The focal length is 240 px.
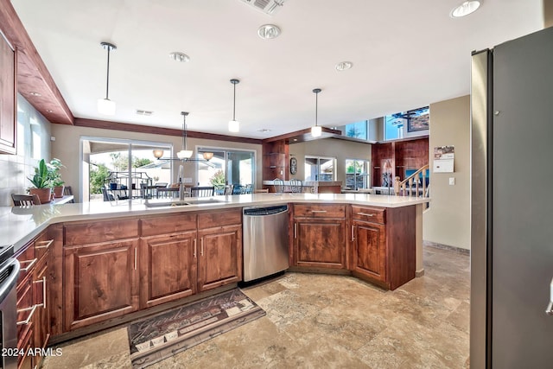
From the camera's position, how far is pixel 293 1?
170 cm

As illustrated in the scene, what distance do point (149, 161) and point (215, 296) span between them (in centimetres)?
489

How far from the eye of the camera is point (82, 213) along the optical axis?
1.71 m

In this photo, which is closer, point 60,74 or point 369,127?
point 60,74

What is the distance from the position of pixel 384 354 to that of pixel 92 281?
2082mm

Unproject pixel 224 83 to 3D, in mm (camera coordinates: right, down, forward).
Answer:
(-718, -1388, 3227)

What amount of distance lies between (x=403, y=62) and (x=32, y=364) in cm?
383

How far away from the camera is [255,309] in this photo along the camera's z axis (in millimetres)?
2049

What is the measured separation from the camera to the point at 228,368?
4.66ft

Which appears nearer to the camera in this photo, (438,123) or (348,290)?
(348,290)

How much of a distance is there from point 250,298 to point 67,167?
5.20 meters

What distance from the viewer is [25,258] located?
123 centimetres

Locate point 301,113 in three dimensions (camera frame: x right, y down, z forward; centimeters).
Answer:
(50, -144, 479)

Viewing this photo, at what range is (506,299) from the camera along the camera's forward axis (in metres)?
0.92

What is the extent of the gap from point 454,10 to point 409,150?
29.0ft

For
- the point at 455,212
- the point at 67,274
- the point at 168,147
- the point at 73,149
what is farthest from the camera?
the point at 168,147

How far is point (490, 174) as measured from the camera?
957mm

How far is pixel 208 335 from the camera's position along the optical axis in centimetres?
172

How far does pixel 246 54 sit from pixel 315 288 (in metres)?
2.56

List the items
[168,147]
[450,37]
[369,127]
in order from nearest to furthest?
[450,37] → [168,147] → [369,127]

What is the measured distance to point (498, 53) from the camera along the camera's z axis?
3.09ft

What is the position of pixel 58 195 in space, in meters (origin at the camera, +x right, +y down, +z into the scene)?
(-3.45, 0.18, 3.72)

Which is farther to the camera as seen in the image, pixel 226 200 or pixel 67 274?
pixel 226 200
